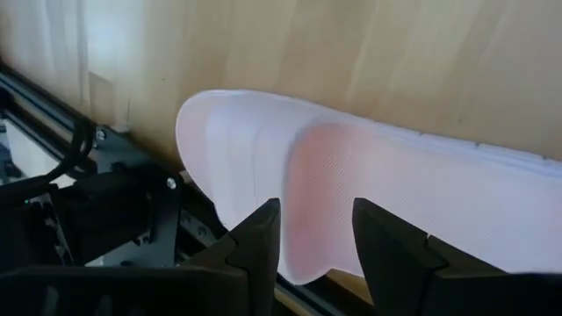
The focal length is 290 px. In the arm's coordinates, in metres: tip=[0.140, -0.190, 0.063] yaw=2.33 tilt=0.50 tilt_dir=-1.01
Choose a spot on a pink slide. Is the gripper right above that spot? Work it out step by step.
Pink slide: at (270, 146)
Where the gripper would land: (350, 172)
Gap right in the image: about -0.043 m
Gap up in the image: about 0.013 m
Image right, in the arm's axes = (cos(yaw), sin(yaw)) = (cos(2.33), sin(2.33)) = (-0.688, 0.725)
Image up, in the arm's axes = (-sin(yaw), cos(yaw)) = (-0.725, -0.688)
Move = gap right * image right + gap up * image up = -0.043 * (-0.688, 0.725) + 0.013 * (-0.725, -0.688) = (0.020, -0.040) m
Target = tip + move = (0.140, -0.190) + (0.020, -0.040) = (0.160, -0.230) m
Distance to move = sqrt(0.020^2 + (-0.040)^2) = 0.045 m
Lined up (within 0.02 m)? 0.045 >= 0.02, so no
